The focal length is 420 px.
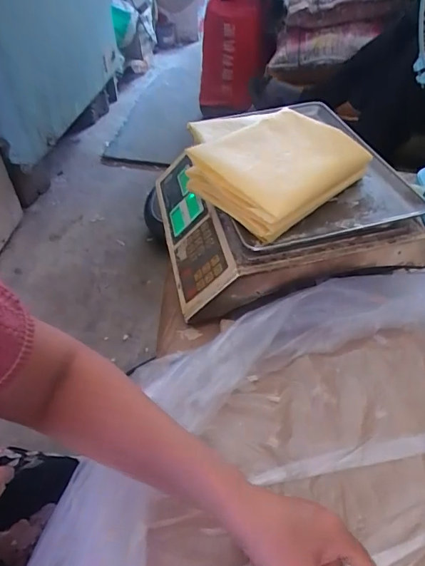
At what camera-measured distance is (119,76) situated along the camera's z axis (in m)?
2.06

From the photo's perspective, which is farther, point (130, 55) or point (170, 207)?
point (130, 55)

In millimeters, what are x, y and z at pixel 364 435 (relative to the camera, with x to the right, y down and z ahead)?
(164, 166, 452)

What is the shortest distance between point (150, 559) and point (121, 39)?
213.7cm

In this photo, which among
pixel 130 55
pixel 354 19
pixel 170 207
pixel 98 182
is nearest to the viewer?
pixel 170 207

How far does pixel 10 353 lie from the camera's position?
291mm

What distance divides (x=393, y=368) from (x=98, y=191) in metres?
1.33

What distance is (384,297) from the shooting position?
543mm

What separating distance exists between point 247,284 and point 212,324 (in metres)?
0.08

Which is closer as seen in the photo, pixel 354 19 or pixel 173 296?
pixel 173 296

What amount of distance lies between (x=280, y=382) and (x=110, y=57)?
1679mm

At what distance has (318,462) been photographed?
0.43 meters

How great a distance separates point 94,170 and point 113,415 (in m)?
1.49

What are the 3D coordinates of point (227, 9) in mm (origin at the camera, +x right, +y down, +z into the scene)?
(53, -994, 1515)

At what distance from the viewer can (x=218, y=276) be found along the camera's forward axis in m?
0.52

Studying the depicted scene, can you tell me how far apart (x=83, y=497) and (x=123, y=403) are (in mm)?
123

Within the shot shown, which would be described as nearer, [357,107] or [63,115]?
[357,107]

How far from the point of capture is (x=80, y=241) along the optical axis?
1.35 metres

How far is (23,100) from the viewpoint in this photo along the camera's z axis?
1.17m

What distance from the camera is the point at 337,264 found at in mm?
517

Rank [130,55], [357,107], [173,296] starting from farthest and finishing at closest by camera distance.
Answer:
[130,55] → [357,107] → [173,296]

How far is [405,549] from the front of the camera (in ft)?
1.26

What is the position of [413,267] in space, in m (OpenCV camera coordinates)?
(0.270, -0.021, 0.559)
